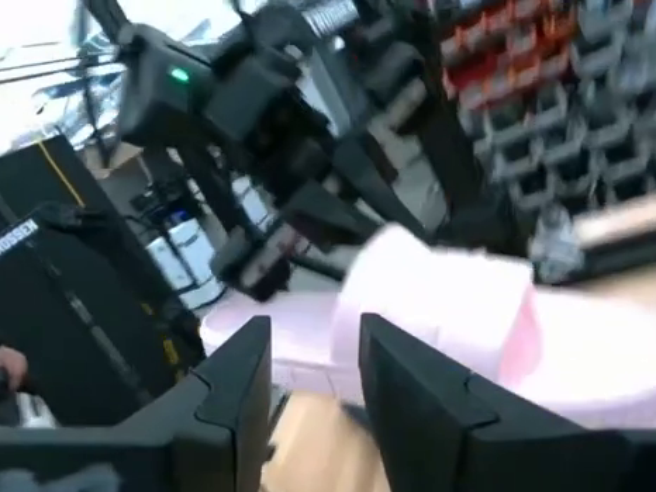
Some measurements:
Input: left/right distance from the fingertips to the slide @ (x=313, y=360)
(in centimeters)
Output: Approximately 1.2 cm right.
Input: How far does the camera sit from the slide @ (x=313, y=360)? (in centimeters)
Output: It's 23.2 cm away.
Input: by how far is the slide @ (x=313, y=360) above or below the gripper axis in the wrist cam image
(in centimeters)
Output: Shift 7.6 cm down to line up.
